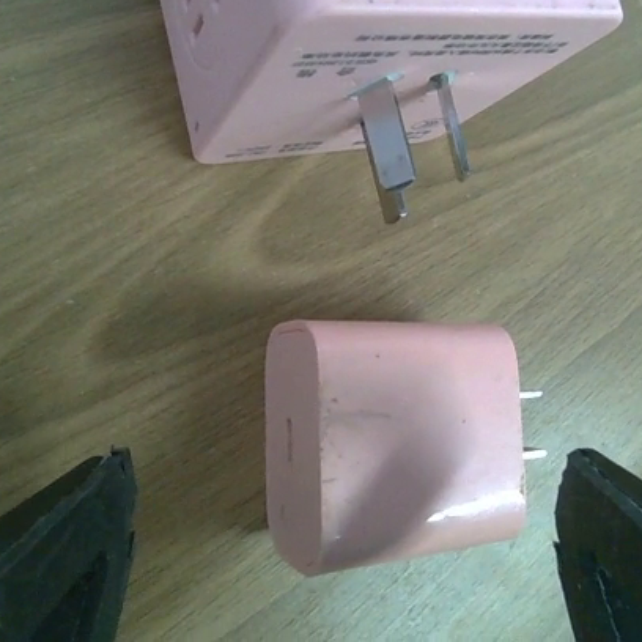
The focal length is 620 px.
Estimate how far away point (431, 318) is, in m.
0.142
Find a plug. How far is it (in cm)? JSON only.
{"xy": [343, 19], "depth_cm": 7.5}
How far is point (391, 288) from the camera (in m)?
0.139
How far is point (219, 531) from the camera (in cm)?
11.5
